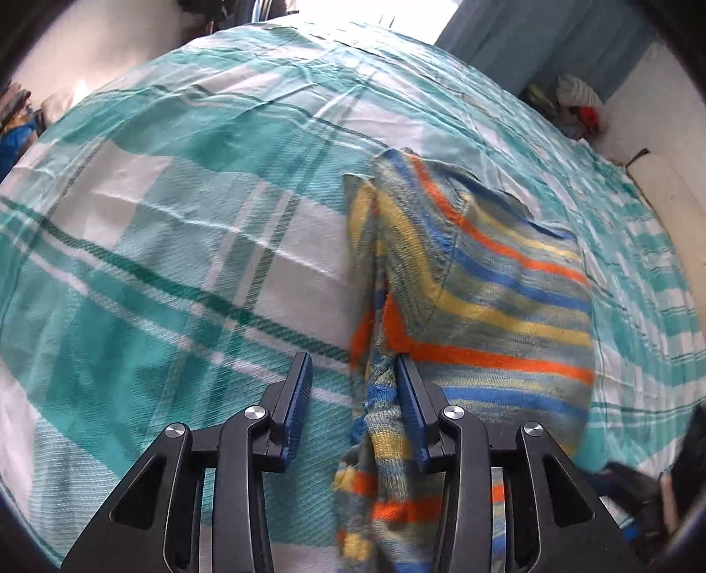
camera-to-bed located at (175, 210) distance:
12.3 centimetres
striped knit garment visible:
1
